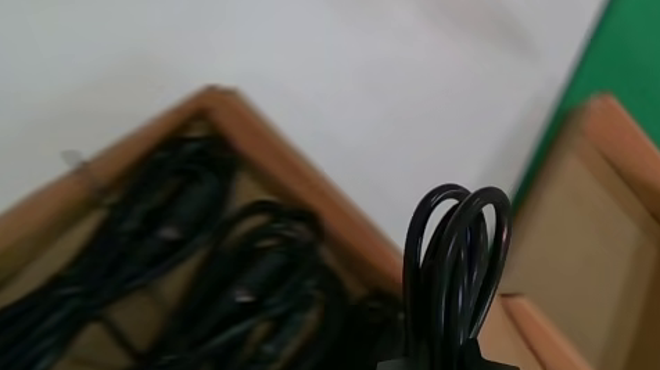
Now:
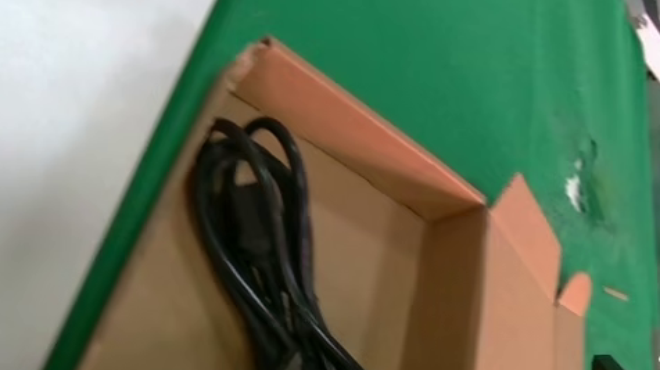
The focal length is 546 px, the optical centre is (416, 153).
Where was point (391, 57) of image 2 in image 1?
[651, 127]
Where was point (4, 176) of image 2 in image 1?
[499, 128]
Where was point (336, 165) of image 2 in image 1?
[618, 176]
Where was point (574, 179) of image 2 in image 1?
out of view
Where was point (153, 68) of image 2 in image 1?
[546, 100]
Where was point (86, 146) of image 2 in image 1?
[523, 126]
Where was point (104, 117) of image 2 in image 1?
[529, 116]
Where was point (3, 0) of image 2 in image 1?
[502, 59]
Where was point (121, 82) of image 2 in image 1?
[535, 103]
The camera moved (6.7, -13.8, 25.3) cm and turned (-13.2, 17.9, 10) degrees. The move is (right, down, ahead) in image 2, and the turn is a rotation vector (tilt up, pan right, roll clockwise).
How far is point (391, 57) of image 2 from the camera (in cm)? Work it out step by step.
Same point in image 1: (651, 127)
Lens distortion: small
Corrected for the turn = (651, 127) rotated by (13.2, -17.9, -10) degrees = (455, -21)
Disparity in y = -21 - 57 = -78 px
Pixels from centre = -21 - 153 = -174 px
Depth = (focal length × move down - pixels from centre × move ahead) / disparity = (546 × (-13.8) - (-174) × 25.3) / (-78) = (-7534.8 - (-4402.2)) / (-78) = -3132.6 / (-78) = 40.2 cm
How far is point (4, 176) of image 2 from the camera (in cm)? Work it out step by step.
Same point in image 1: (499, 128)
Lens distortion: small
Corrected for the turn = (499, 128) rotated by (13.2, -17.9, -10) degrees = (310, -2)
Disparity in x = 310 - 4 = 306 px
Pixels from centre = 310 - 416 = -106 px
Depth = (focal length × move right - pixels from centre × move ahead) / disparity = (546 × 6.7 - (-106) × 25.3) / 306 = (3658.2 - (-2681.8)) / 306 = 6340 / 306 = 20.7 cm
